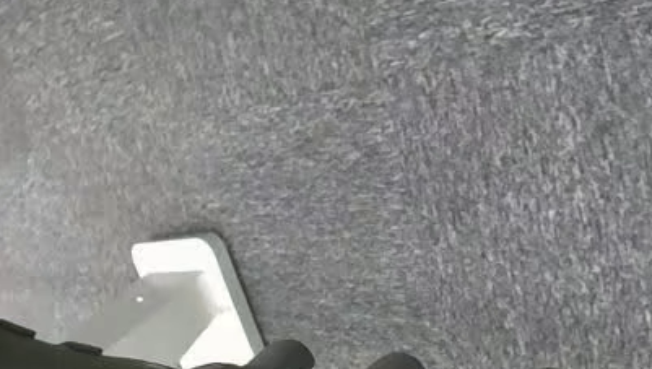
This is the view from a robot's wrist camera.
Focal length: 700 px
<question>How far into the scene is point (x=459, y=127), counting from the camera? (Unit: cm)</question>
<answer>77.1 centimeters.</answer>
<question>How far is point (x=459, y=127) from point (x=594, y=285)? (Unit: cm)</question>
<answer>22.2 centimeters.</answer>
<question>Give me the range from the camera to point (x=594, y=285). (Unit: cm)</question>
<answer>71.6 centimeters.</answer>
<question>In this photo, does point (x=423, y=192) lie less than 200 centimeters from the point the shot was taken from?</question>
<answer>Yep.</answer>
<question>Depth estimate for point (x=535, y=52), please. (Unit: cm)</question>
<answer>68.5 centimeters.</answer>
